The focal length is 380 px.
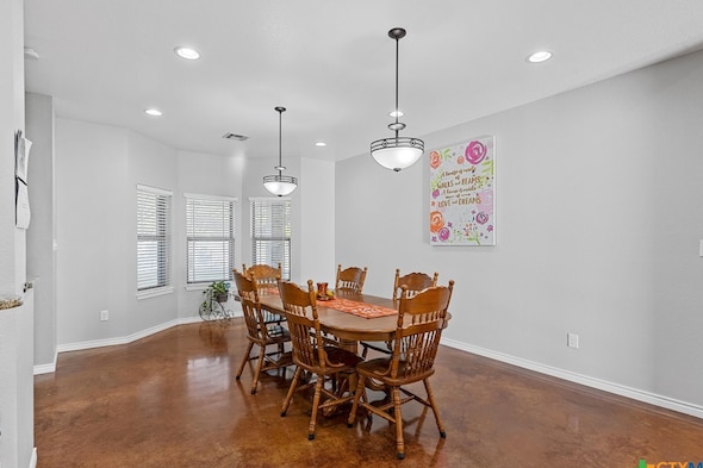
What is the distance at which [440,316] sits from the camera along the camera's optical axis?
7.84 ft

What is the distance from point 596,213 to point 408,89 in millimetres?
1982

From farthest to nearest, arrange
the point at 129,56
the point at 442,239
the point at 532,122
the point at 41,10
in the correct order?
1. the point at 442,239
2. the point at 532,122
3. the point at 129,56
4. the point at 41,10

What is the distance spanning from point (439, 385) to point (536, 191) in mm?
2093

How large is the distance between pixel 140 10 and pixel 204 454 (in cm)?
266

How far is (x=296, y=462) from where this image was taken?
7.12 feet

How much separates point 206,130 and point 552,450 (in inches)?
186

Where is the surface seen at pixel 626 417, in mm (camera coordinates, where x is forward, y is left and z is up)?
(2714, -1991, -1330)

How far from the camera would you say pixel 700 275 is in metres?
2.72

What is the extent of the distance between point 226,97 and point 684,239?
13.1ft

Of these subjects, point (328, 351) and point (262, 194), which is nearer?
point (328, 351)

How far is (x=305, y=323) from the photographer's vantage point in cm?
245

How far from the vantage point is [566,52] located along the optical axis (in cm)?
277

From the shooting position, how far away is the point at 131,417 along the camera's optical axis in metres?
2.73

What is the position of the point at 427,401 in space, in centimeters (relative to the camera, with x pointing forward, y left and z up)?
(277, -56, -124)

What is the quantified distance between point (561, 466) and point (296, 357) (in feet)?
5.72

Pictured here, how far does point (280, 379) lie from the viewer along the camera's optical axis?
351 cm

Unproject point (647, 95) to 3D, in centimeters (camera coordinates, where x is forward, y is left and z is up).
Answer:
(301, -235, 110)

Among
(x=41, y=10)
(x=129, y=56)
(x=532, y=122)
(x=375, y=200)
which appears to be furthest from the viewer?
(x=375, y=200)

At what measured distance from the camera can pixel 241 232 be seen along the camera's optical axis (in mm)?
6438

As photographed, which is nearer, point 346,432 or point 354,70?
point 346,432

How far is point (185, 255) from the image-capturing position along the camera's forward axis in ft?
19.4

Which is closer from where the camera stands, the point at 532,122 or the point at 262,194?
the point at 532,122
